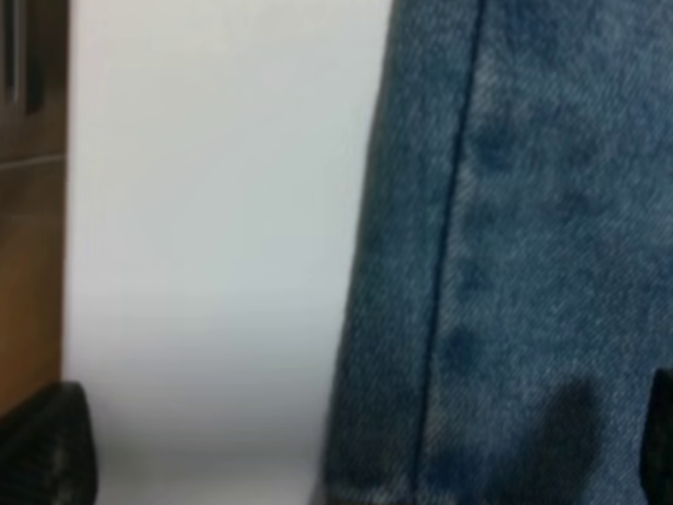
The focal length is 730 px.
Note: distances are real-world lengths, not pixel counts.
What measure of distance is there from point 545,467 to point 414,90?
6.9cm

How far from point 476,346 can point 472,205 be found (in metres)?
0.02

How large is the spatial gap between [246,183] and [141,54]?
2.3 centimetres

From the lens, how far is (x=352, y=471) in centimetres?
12.3

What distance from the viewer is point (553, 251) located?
0.12 metres

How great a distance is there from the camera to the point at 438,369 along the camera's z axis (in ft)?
0.39

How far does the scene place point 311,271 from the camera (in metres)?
0.11

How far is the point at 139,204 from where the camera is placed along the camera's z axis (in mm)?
107

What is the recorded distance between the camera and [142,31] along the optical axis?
0.10 m

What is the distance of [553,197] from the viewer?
11.2 centimetres

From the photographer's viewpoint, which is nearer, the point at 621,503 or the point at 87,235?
the point at 87,235

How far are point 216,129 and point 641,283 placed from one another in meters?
0.07

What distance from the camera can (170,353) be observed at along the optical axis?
115 millimetres

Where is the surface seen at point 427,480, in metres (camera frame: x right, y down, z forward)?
(0.015, 0.038, 0.124)

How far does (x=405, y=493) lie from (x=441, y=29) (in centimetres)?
7.5

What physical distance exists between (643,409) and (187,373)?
7.7 centimetres

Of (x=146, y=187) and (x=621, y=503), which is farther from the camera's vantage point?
(x=621, y=503)

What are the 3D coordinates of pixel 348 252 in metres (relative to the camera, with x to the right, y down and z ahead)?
(0.002, 0.000, 0.113)

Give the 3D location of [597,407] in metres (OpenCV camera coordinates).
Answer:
(0.044, 0.026, 0.126)

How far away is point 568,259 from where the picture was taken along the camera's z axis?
116 mm
